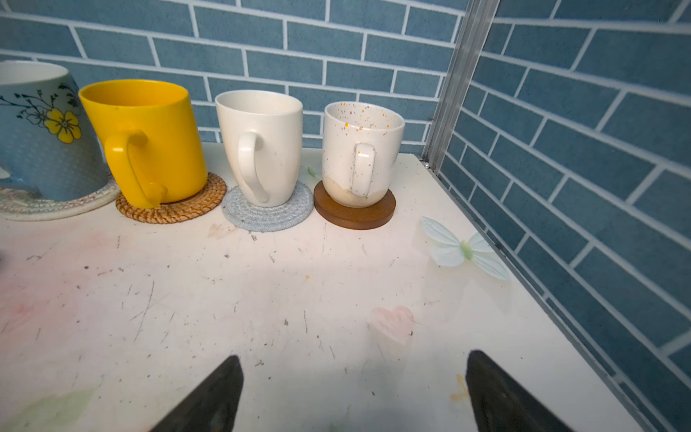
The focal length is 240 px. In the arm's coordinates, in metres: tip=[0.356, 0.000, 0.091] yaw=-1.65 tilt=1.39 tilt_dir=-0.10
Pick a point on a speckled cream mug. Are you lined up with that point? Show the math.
Speckled cream mug: at (360, 149)
Spot straight below the gripper: below the picture
Offset right in the picture ≈ 0.010 m
Offset up in the picture ≈ 0.168 m
Picture right, in the arm's axes = (cos(yaw), sin(yaw)) = (cos(-1.65), sin(-1.65)) = (-0.079, -0.997)
Picture up, in the arm's axes = (-sin(yaw), cos(yaw)) = (0.997, -0.079)
Move = offset right · picture right + offset up · picture up = 0.010 · (-0.079, -0.997) + 0.168 · (0.997, -0.079) = (0.167, -0.023) m
New position = tip + move = (0.356, 0.000) + (0.167, -0.023) = (0.523, -0.023) m
Distance to move = √(0.167² + (-0.023)²) = 0.169 m
Lined up (within 0.02 m)? 0.169 ≥ 0.02, so no
